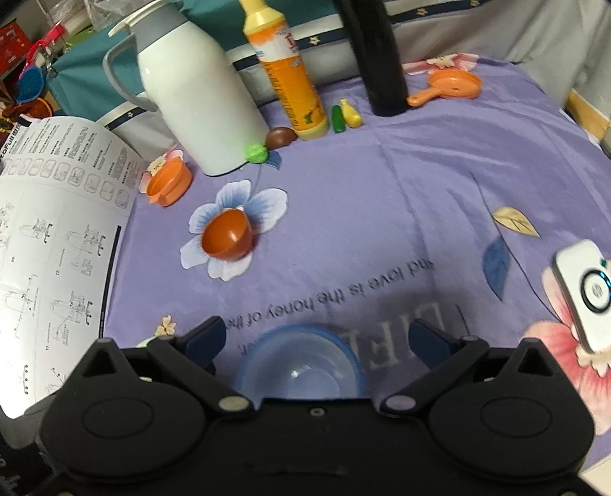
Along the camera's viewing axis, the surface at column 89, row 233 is 427 millimetres out.
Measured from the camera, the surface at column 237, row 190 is 417 millimetres away.
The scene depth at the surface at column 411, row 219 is 286 millimetres.
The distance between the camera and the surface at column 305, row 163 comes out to 393 millimetres.
